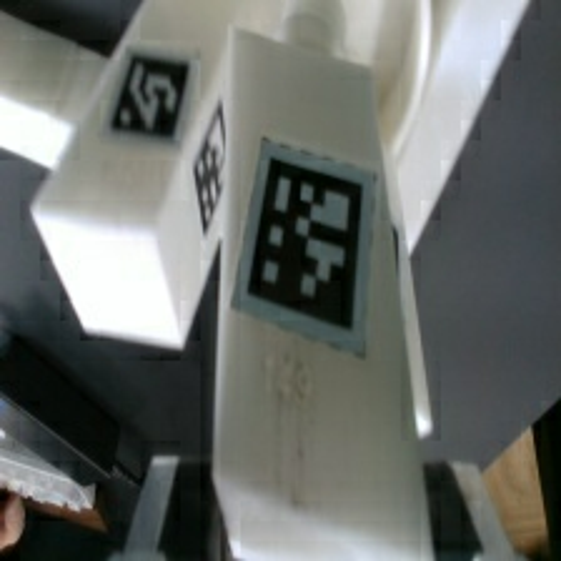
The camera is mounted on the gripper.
The camera sees the point at (63, 326) at a depth of 0.33 m.
With the point at (419, 128) set to zero depth, the point at (477, 289) sits at 0.09 m.
The straight-line distance between the point at (464, 324) and the point at (419, 128) is 0.14 m.
As for the point at (366, 58) and the point at (472, 159), the farther away is the point at (472, 159).
Measured point to point, the point at (189, 484) and the point at (63, 326) are 0.30 m apart.
From where the picture was taken, the point at (189, 484) is about 0.08 m away.
The depth of the point at (464, 324) is 0.27 m.
distance from the point at (366, 58) to the point at (472, 159) is roughly 0.07 m
